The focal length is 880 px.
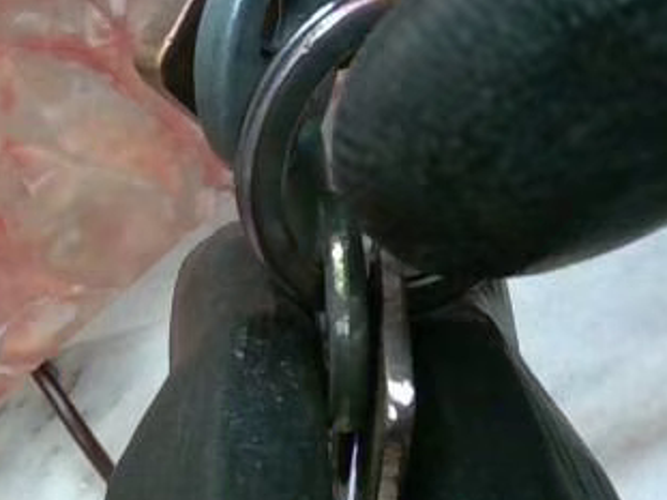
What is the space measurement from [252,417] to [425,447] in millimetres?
13

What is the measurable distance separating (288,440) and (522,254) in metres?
0.021

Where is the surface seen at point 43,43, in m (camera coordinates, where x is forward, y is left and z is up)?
(0.766, 0.263, 0.187)

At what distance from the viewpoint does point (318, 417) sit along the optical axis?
65 millimetres

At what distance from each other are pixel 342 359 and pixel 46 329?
0.864 m

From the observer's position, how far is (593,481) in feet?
0.208

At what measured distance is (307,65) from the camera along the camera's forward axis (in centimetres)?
7.2

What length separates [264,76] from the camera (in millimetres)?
74

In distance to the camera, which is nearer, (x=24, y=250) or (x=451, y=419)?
(x=451, y=419)

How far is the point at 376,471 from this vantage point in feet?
0.211

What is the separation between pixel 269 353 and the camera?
0.228ft

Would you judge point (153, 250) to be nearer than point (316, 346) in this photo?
No

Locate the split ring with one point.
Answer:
(299, 112)

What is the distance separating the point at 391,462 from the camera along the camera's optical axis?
0.064 meters

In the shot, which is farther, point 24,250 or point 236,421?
point 24,250

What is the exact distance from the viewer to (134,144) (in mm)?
869

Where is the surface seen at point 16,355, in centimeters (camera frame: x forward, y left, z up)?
(86.0, 32.0, -10.6)
